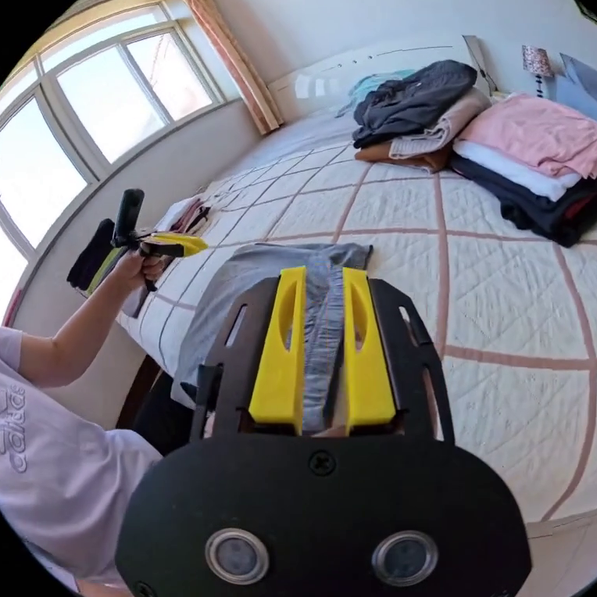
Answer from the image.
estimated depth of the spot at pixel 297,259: 36.4 centimeters
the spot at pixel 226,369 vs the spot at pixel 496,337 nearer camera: The spot at pixel 226,369
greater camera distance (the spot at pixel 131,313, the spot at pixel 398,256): The spot at pixel 131,313
